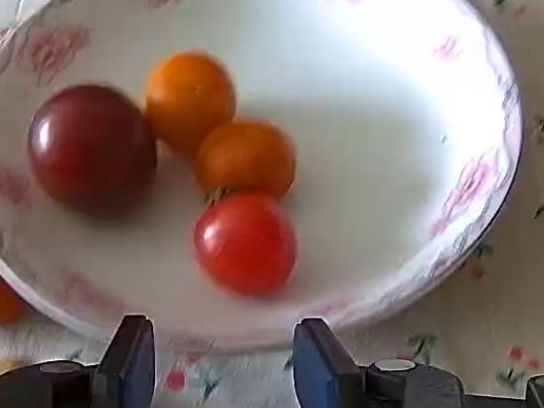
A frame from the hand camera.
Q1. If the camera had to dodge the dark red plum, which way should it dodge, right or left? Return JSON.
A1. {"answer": "right"}

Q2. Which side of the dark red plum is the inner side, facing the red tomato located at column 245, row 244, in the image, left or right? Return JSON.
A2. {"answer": "right"}

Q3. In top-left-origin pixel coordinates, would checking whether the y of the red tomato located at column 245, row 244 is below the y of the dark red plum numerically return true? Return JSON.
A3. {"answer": "no"}

